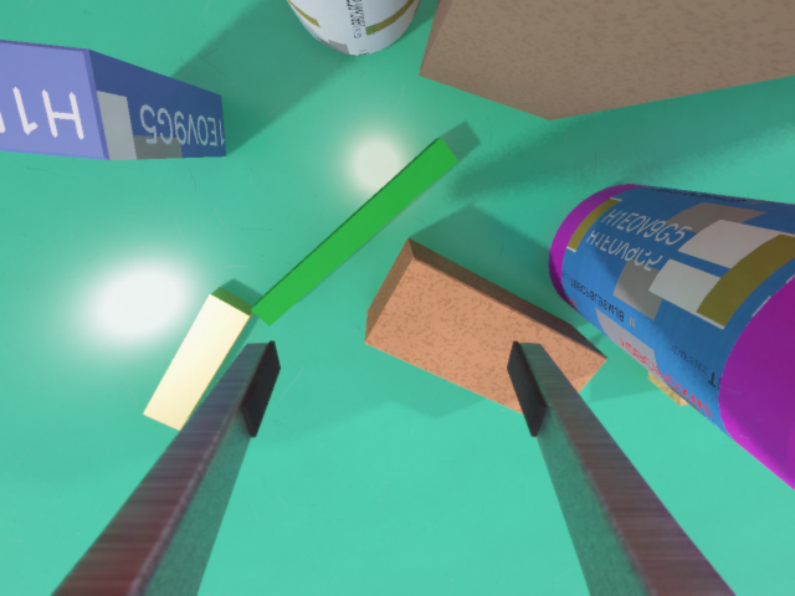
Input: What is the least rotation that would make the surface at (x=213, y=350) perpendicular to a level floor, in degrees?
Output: 90°
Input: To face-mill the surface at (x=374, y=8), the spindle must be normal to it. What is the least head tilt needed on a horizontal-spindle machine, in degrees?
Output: 0°
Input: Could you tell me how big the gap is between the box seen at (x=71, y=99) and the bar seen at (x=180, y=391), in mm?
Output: 63 millimeters
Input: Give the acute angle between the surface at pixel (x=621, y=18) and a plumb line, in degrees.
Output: 0°
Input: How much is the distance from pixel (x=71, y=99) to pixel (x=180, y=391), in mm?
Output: 151 millimeters
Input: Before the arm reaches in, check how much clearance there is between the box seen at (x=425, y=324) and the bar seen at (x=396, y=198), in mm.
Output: 14 millimeters
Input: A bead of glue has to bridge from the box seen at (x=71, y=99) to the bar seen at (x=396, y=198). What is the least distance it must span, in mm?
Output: 55 millimeters
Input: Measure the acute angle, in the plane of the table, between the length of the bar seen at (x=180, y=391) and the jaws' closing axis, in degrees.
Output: 55°
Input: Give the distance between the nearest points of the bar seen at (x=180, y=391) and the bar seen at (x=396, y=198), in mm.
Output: 6 millimeters
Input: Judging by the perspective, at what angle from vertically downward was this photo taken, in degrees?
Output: 22°
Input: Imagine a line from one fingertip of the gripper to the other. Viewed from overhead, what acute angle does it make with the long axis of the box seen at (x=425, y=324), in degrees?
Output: 28°
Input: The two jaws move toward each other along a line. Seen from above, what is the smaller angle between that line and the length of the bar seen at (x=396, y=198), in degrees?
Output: 41°
